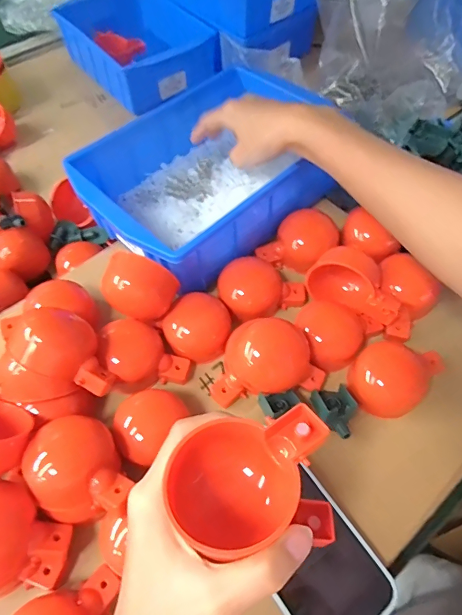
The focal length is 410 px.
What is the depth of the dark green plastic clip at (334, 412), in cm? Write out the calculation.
Edges: (315, 390), (348, 438)
True span: about 4.8 cm
Apparent span = sqrt((348 - 315)^2 + (438 - 390)^2) = 58 px
Distance = focal length * true span / apparent span = 410 * 4.8 / 58 = 33.9 cm
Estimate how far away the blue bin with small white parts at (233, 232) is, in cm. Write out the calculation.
Edges: (102, 227), (330, 104)
True span: about 26.6 cm
Apparent span = sqrt((330 - 102)^2 + (227 - 104)^2) = 259 px
Distance = focal length * true span / apparent span = 410 * 26.6 / 259 = 42.1 cm
